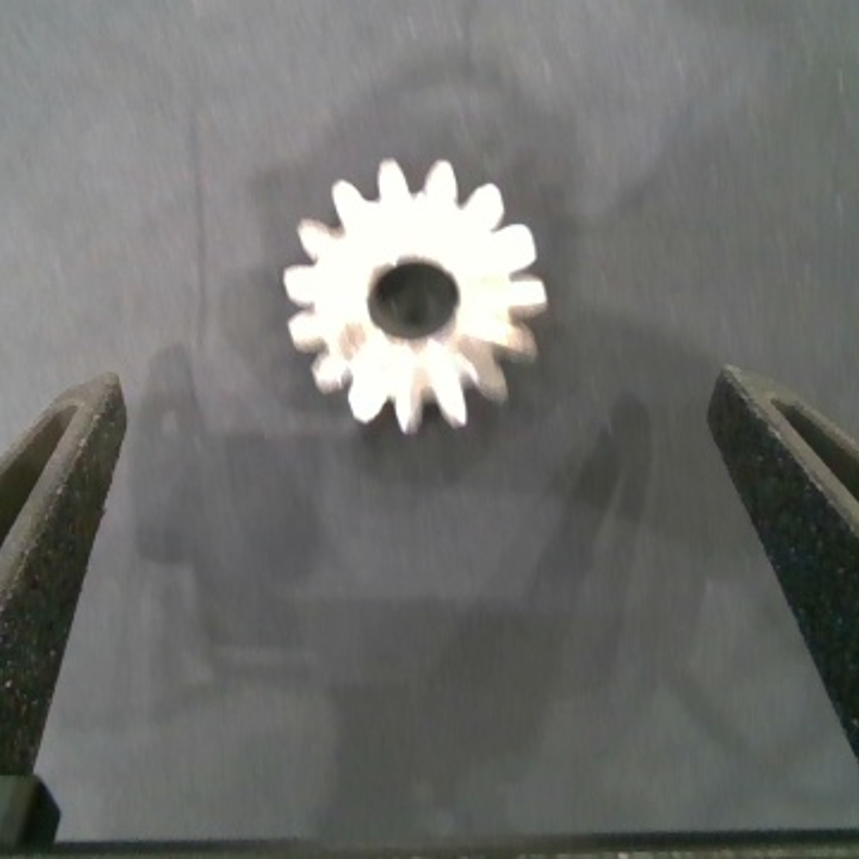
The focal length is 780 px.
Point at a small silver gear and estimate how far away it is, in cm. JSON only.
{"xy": [416, 294], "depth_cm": 14.7}
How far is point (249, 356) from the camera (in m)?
0.157
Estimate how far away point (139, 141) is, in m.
0.147
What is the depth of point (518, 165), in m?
0.140
